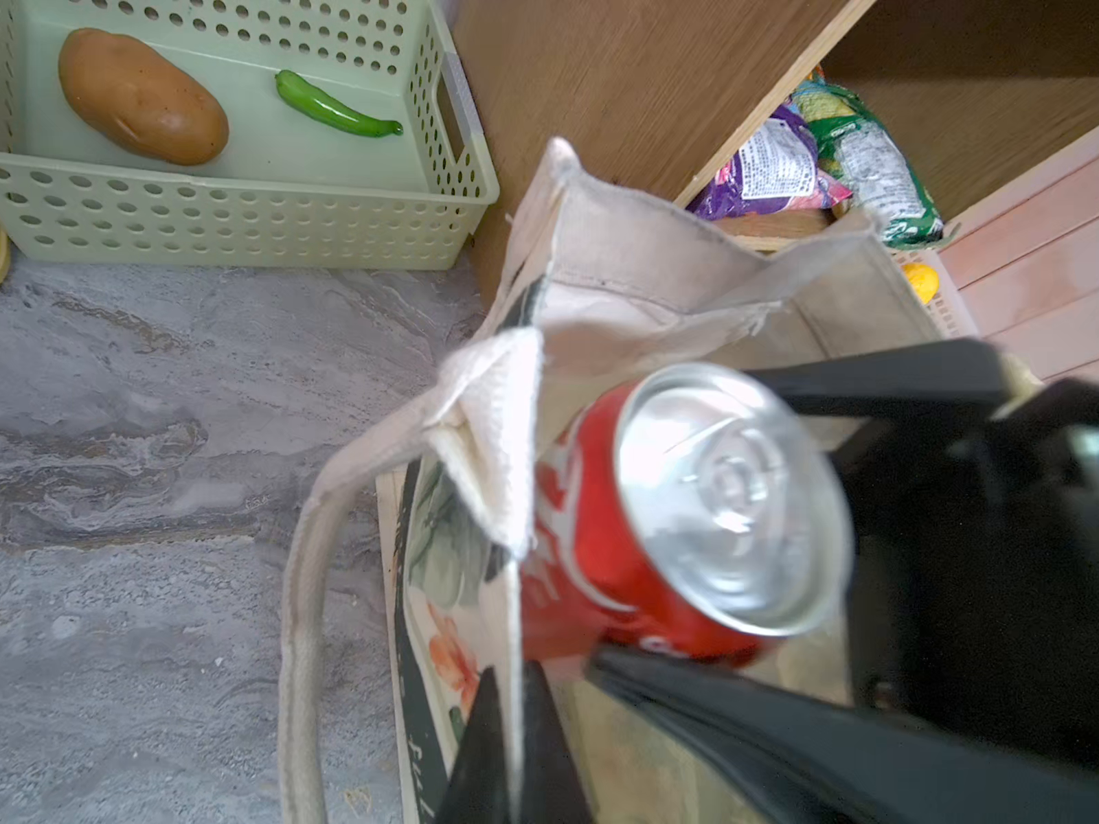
- Put a dot at the midpoint of the potato and the green pepper seen at <306, 98>: is the green pepper seen at <306, 98> to the dot's right or left?
- Right
- If the potato were slid straight up to the top edge of the photo, would it still be in the right half?
- No
